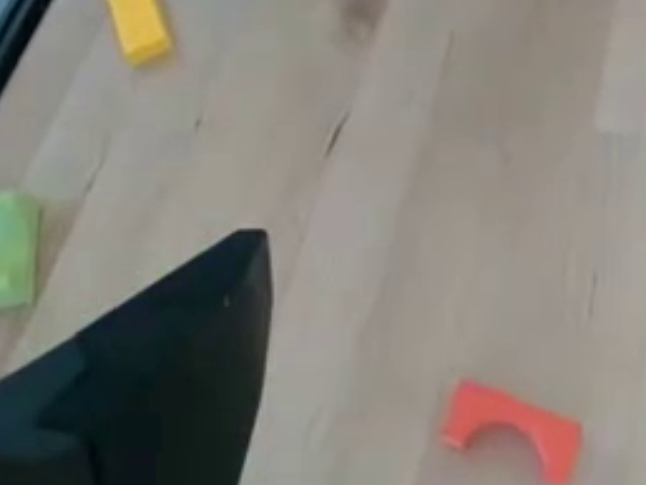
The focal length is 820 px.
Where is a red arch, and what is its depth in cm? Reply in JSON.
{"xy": [514, 415], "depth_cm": 38.6}
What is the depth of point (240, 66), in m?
0.526
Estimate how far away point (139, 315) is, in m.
0.080
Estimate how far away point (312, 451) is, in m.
0.418
